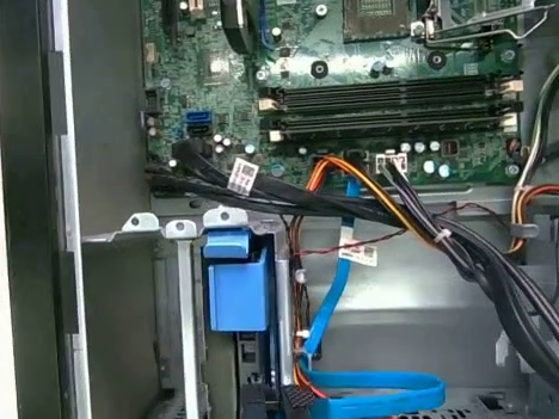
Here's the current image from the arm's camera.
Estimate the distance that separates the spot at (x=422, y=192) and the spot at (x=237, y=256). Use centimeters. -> 17.8 centimeters.
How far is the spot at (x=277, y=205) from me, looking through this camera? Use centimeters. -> 26.1 centimeters.
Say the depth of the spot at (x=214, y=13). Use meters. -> 0.322 meters.
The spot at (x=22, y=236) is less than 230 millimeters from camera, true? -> Yes.
